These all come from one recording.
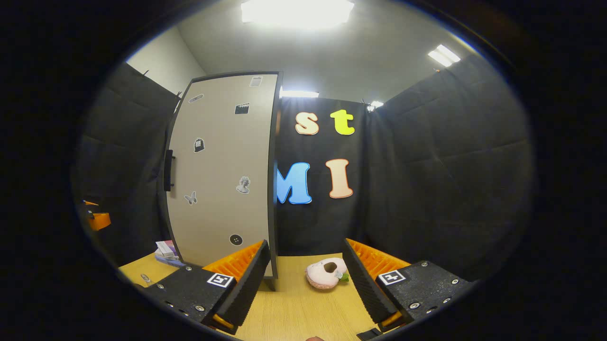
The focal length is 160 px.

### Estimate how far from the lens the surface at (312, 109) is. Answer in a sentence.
The surface at (312, 109) appears at a camera distance of 1.130 m.

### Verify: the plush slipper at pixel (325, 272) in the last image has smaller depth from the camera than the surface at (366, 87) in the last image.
yes

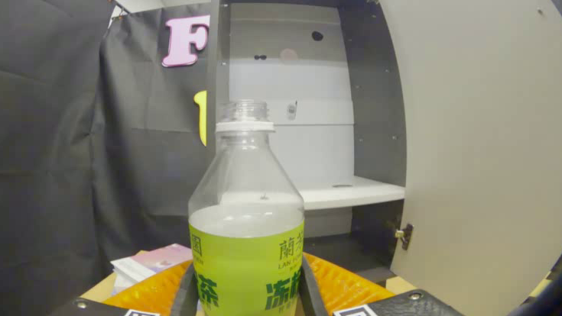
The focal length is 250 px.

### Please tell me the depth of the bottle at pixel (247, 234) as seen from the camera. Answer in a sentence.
The depth at the bottle at pixel (247, 234) is 0.100 m.

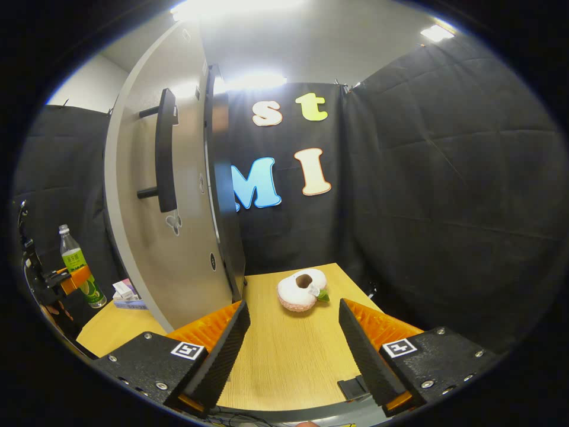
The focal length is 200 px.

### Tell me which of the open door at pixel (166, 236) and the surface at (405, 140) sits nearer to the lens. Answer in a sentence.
The nearer to the camera, of the open door at pixel (166, 236) and the surface at (405, 140), is the open door at pixel (166, 236).

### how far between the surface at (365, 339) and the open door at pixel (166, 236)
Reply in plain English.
Straight-line distance, the surface at (365, 339) to the open door at pixel (166, 236): 0.224 m.

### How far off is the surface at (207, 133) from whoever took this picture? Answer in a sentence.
The distance from the camera to the surface at (207, 133) comes out to 0.408 m.

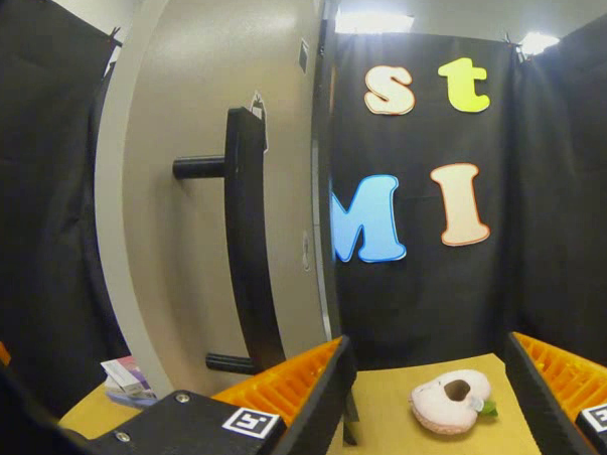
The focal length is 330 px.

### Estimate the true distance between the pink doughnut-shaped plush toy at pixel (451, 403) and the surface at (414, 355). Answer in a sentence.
The surface at (414, 355) lies at a distance from the pink doughnut-shaped plush toy at pixel (451, 403) of about 0.441 m.

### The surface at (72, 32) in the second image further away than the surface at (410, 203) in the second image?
yes

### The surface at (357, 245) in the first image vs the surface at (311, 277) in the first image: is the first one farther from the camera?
no

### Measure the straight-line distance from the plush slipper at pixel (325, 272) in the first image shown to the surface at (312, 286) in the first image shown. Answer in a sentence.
The plush slipper at pixel (325, 272) in the first image shown and the surface at (312, 286) in the first image shown sit about 0.098 m from each other.

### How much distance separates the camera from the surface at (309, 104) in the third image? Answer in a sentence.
The range from the camera to the surface at (309, 104) in the third image is 1.020 m.

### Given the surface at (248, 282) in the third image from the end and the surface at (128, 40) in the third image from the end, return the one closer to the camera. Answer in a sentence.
When the surface at (248, 282) in the third image from the end and the surface at (128, 40) in the third image from the end are compared by distance to the camera, the closer is the surface at (248, 282) in the third image from the end.

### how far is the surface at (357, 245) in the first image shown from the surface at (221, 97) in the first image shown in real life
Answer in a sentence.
Taking depth into account, the surface at (221, 97) in the first image shown and the surface at (357, 245) in the first image shown are 0.478 m apart.

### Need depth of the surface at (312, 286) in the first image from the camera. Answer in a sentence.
By my estimate, the surface at (312, 286) in the first image is 0.447 m from the camera.

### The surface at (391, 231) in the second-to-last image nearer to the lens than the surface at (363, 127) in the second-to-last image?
yes

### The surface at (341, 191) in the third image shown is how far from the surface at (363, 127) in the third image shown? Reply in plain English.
Straight-line distance, the surface at (363, 127) in the third image shown to the surface at (341, 191) in the third image shown: 0.432 m.

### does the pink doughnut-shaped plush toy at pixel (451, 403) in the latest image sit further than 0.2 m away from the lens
yes

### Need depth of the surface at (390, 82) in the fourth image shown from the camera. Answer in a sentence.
The z-distance from the camera to the surface at (390, 82) in the fourth image shown is 1.004 m.

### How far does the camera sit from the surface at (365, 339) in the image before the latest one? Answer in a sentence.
The depth at the surface at (365, 339) in the image before the latest one is 0.079 m.

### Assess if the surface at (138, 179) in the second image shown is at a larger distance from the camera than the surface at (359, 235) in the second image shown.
yes

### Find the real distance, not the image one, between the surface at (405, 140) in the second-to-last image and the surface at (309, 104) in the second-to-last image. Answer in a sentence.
The surface at (405, 140) in the second-to-last image and the surface at (309, 104) in the second-to-last image are 0.689 m apart.

